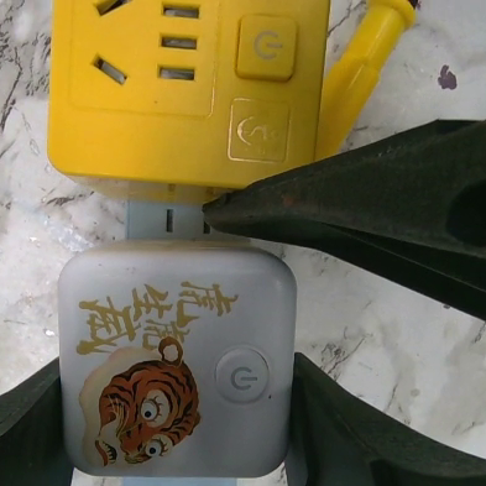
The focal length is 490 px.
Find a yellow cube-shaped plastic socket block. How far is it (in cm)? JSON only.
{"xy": [166, 111], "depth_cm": 10.3}
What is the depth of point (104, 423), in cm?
11.6
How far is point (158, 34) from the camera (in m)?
0.101
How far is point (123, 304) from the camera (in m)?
0.111
